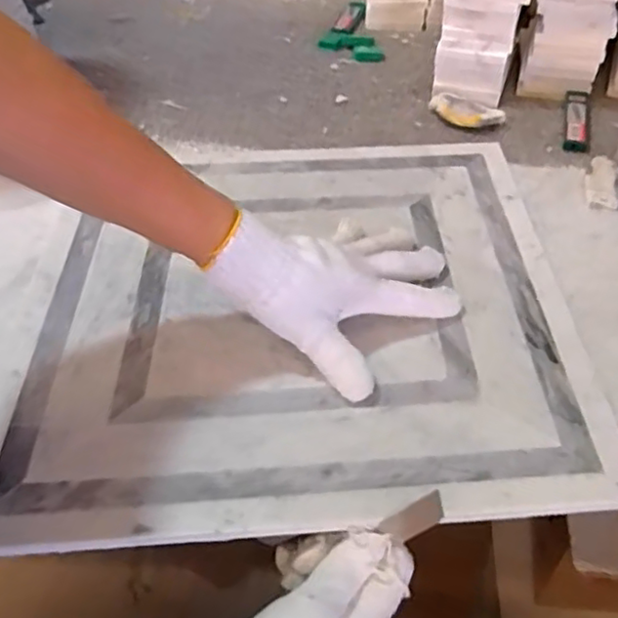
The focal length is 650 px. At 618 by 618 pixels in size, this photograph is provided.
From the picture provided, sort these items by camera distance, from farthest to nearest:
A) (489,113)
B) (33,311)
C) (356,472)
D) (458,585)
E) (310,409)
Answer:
(458,585) > (489,113) > (33,311) > (310,409) > (356,472)

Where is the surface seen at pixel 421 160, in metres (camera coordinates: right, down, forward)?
(0.109, -0.138, 0.627)

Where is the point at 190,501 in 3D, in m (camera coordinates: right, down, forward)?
(-0.066, 0.111, 0.368)

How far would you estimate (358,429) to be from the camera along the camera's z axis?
15.69 inches

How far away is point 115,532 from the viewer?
35.6 centimetres

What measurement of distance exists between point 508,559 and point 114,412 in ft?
2.42

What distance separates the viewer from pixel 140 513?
0.36 m

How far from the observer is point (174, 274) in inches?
20.31

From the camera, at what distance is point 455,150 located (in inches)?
25.19

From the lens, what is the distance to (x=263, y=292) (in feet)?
1.36

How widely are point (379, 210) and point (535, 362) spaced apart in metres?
0.20

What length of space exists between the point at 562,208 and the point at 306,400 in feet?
1.05

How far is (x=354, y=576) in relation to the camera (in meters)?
0.35

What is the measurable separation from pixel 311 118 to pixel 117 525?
0.51 metres

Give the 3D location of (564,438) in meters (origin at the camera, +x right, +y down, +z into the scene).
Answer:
(0.159, 0.082, 0.384)

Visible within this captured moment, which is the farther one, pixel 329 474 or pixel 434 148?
pixel 434 148

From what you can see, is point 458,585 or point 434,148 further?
point 458,585

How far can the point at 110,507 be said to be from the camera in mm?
370

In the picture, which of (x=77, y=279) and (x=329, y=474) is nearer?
(x=329, y=474)

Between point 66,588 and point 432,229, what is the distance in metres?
0.85

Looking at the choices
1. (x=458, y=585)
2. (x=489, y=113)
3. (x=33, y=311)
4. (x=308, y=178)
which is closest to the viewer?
(x=33, y=311)

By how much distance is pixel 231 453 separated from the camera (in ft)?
1.28

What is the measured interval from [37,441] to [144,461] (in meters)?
0.07
